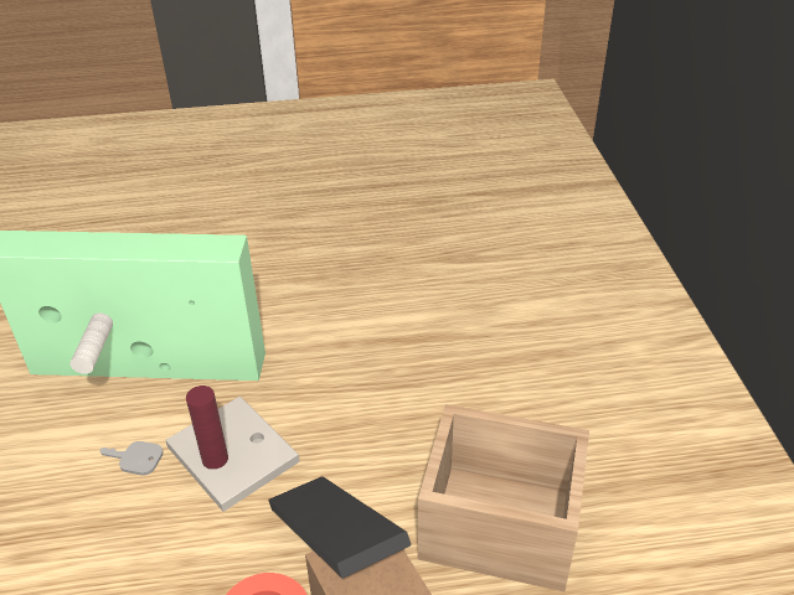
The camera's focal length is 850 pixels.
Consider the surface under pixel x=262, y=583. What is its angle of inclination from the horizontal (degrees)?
approximately 0°
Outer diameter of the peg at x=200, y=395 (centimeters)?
approximately 1.9 centimetres
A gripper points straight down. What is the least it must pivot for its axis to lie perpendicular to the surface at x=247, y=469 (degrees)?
approximately 0°
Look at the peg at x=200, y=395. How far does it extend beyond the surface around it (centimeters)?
approximately 6.7 centimetres
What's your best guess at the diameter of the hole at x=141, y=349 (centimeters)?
approximately 1.8 centimetres
